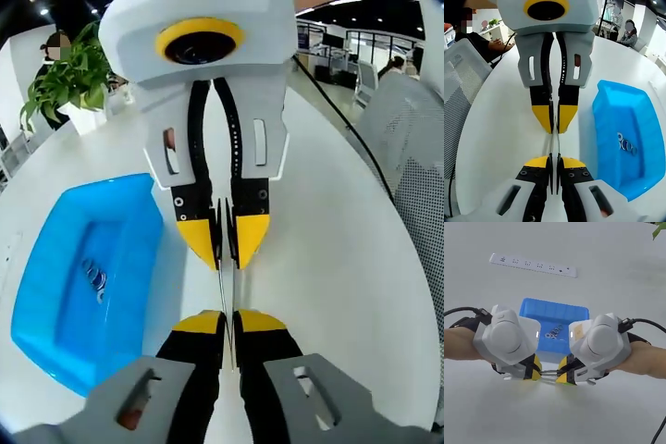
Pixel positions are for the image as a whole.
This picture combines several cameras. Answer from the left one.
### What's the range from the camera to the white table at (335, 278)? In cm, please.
12.8 centimetres.

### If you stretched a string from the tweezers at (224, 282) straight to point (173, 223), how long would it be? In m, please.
0.077 metres.

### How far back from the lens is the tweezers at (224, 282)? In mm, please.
140 millimetres.

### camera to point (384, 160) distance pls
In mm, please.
200 millimetres.

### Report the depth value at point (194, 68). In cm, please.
7.0 centimetres.

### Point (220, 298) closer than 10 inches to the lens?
Yes.

